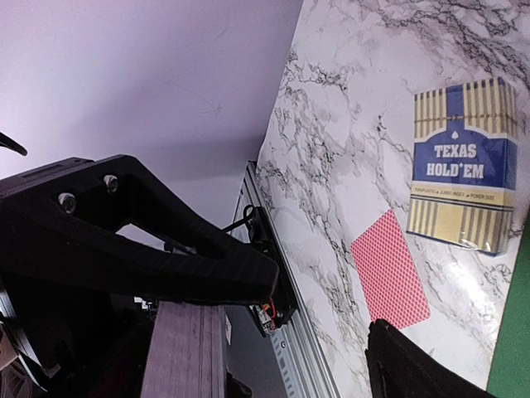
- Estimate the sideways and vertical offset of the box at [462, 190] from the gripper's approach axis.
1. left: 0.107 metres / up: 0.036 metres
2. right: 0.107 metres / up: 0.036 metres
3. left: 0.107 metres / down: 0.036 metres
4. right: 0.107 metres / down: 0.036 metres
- 2. right: 0.107 metres / up: 0.036 metres
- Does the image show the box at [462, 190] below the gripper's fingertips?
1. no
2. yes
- 1. no
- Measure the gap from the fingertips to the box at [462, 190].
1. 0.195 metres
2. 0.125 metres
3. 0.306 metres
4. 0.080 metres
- 2. 0.125 metres
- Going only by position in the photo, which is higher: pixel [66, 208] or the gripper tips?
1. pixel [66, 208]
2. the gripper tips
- 1. pixel [66, 208]
